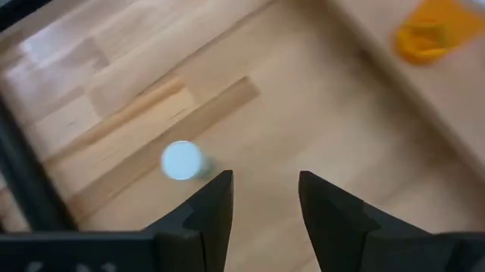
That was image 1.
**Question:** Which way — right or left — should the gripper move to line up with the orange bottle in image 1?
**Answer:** right

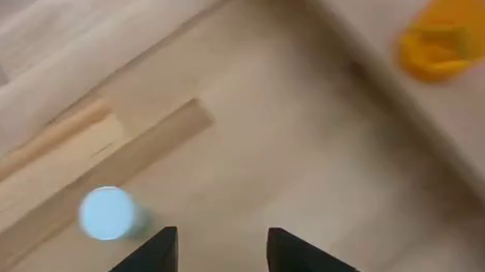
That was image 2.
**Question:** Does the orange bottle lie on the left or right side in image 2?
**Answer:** right

